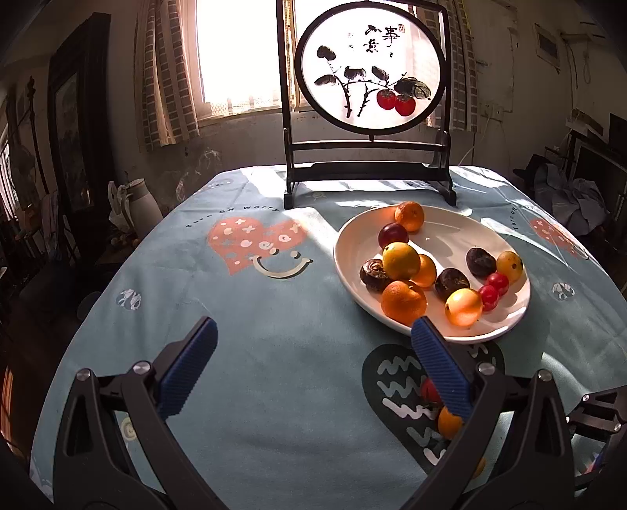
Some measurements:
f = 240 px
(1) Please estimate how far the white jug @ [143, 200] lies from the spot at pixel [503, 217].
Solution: My estimate is 44 in.
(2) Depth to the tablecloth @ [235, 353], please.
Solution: The depth is 8 in.
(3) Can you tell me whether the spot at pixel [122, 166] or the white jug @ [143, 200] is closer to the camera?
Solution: Pretty sure it's the white jug @ [143, 200].
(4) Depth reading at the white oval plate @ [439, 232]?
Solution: 13 in.
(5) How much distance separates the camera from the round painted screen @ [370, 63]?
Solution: About 14 in.
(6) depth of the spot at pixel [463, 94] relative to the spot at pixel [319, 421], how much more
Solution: 22 in behind.
